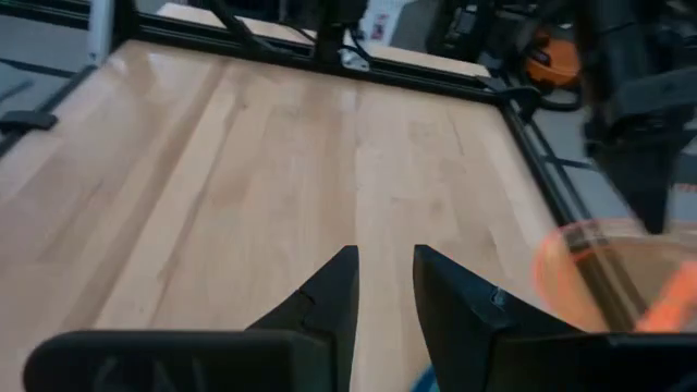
Depth estimate for the spot at (439, 176), please. (in cm) Answer: 53.3 cm.
From this vantage point, how far off is the spot at (502, 57) (cm)? Answer: 284.2 cm.
Depth of the spot at (545, 103) minus depth of the spot at (586, 36) (cm)? Answer: 244.0 cm.
How far are the spot at (176, 200) and the spot at (586, 36) from each other (cm)? Answer: 43.0 cm.
For the spot at (621, 29) and the spot at (176, 200), which is farther from the camera? Answer: The spot at (176, 200).
Say whether the spot at (465, 195) is located less than 100 cm from the camera that shot this. Reply YES or NO. Answer: YES.
